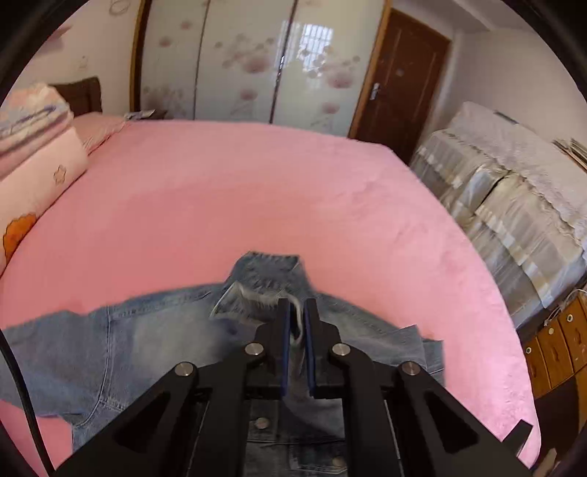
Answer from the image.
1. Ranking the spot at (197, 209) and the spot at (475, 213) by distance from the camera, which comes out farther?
The spot at (475, 213).
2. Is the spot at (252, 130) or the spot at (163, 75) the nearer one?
The spot at (252, 130).
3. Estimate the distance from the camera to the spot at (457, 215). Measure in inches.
About 43.8 in.
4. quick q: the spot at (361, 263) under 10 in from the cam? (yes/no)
No.
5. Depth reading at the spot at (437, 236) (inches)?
About 24.4 in.
